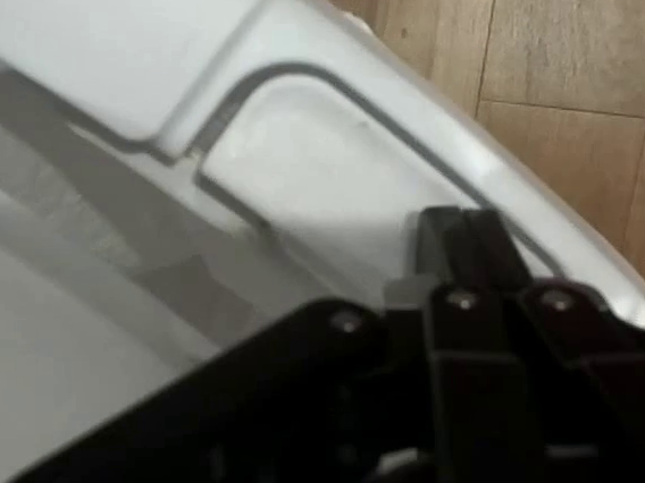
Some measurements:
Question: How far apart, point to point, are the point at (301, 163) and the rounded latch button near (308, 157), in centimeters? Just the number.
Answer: 0.2

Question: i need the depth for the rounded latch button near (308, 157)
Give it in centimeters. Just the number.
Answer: 16.2

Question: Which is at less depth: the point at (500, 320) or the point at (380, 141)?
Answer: point at (500, 320)

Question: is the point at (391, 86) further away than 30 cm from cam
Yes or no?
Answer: No.

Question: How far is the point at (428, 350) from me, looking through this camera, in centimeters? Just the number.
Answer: 11.4

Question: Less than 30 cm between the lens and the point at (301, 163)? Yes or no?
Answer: Yes.

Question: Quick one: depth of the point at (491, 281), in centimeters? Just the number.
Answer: 14.0

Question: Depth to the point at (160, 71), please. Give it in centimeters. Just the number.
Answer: 15.8

